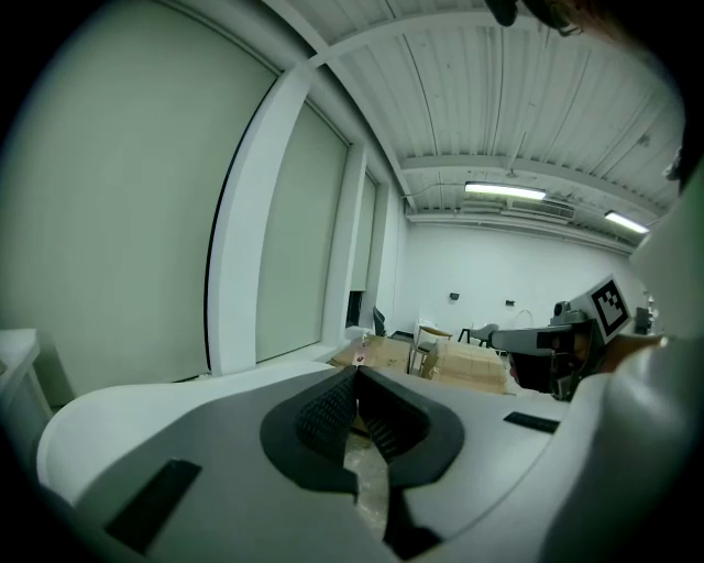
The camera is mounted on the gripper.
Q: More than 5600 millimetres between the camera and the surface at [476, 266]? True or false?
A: false
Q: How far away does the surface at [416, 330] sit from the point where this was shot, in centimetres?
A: approximately 298 centimetres
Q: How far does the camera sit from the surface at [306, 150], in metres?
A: approximately 1.14 metres
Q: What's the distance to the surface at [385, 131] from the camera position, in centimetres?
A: approximately 156 centimetres
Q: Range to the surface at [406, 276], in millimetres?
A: approximately 3453 millimetres
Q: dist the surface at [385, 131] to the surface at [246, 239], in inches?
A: approximately 80 inches
